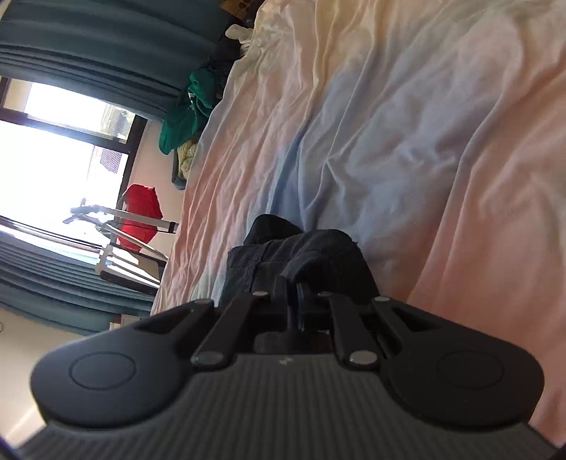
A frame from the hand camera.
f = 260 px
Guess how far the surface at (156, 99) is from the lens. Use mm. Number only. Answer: 1419
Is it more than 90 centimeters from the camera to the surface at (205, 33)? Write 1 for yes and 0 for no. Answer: 1
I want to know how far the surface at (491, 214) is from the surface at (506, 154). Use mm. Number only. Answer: 45
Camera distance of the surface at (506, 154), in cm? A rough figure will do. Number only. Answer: 13
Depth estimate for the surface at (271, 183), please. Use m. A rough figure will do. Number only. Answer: 0.39
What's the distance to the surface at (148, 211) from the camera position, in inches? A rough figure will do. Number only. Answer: 54
